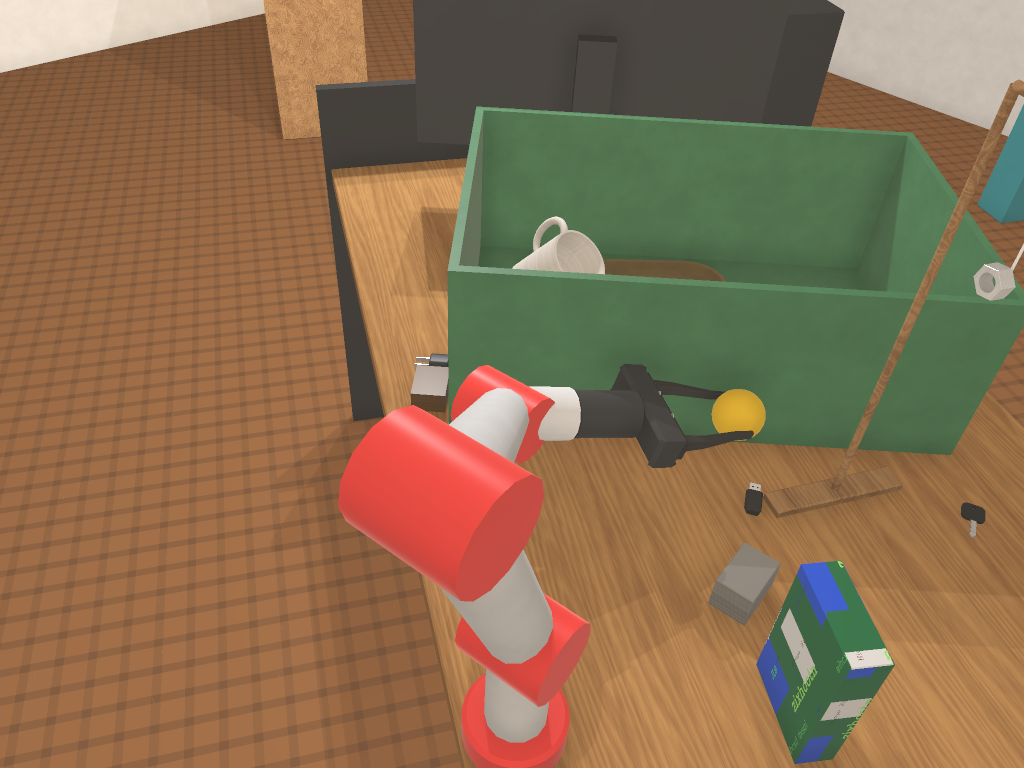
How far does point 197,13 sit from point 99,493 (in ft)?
8.580

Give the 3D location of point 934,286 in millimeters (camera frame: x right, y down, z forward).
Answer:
(525, -121, 1052)

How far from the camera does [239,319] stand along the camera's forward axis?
211.7 centimetres

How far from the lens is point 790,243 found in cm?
127.3

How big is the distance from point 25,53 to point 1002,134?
12.013 ft

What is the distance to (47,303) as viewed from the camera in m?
2.131

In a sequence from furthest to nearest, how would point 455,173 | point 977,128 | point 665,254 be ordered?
point 977,128
point 455,173
point 665,254

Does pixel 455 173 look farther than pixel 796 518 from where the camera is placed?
Yes

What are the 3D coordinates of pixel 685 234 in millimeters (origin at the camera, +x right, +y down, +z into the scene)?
(260, -224, 1270)

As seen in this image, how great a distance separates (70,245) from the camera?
2328mm

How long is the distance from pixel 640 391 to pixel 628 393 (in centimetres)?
2.2

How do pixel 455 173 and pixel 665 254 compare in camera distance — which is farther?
pixel 455 173

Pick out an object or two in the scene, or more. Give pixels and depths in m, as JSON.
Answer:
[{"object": "nut", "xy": [1001, 281], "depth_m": 0.667}, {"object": "block", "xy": [430, 388], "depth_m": 1.016}]

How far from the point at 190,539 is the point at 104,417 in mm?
423

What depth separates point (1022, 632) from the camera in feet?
2.722

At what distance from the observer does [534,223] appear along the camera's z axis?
1.268m

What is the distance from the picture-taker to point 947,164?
293.4cm

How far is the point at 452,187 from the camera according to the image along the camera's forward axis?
143.6 centimetres
